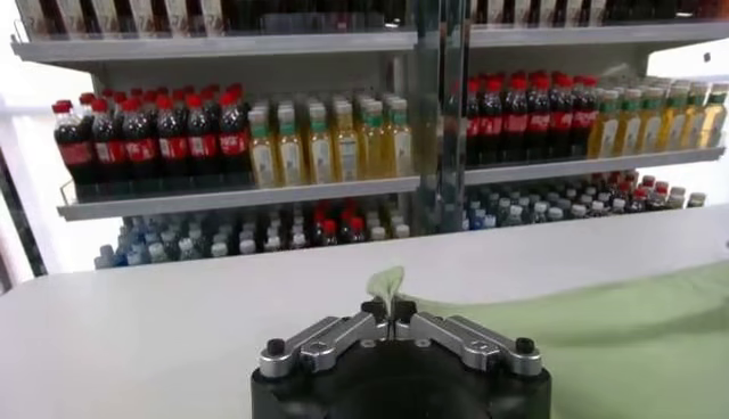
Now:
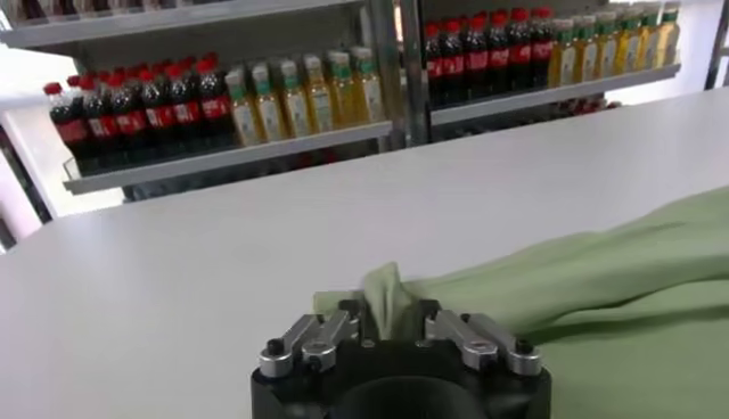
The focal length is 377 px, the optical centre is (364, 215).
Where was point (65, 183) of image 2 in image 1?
[59, 208]
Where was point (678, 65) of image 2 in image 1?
[722, 148]
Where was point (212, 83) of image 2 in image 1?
[233, 118]
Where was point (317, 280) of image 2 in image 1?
out of view
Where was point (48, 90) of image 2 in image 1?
[57, 108]
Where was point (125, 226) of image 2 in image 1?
[111, 307]
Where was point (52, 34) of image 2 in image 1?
[72, 51]
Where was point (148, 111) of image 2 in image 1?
[161, 140]
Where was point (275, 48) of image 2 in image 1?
[301, 85]
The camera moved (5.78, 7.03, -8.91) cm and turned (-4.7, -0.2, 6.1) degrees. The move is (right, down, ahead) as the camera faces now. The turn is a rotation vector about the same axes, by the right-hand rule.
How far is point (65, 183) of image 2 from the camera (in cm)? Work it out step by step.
In image 1: (59, 208)
Lens distortion: small
With the camera's turn undone = (59, 208) rotated by (4.7, 0.2, -6.1) degrees = (60, 209)
Disparity in y = 209 - 183 = 26 px
Pixels from centre = 209 - 215 = -6 px
Depth = (focal length * move down - pixels from centre * move ahead) / disparity = (377 * 7.03 - (-6) * (-8.91)) / 26 = (2650.31 - 53.46) / 26 = 2596.85 / 26 = 99.9 cm
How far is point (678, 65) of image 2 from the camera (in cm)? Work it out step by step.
In image 1: (722, 148)
Lens distortion: small
With the camera's turn undone = (722, 148) rotated by (4.7, 0.2, -6.1) degrees = (722, 76)
Disparity in x = 722 - 678 = 44 px
Pixels from centre = 722 - 364 = 358 px
Depth = (focal length * move right - pixels from centre * move ahead) / disparity = (377 * 5.78 - 358 * (-8.91)) / 44 = (2179.06 - (-3189.78)) / 44 = 5368.84 / 44 = 122.0 cm
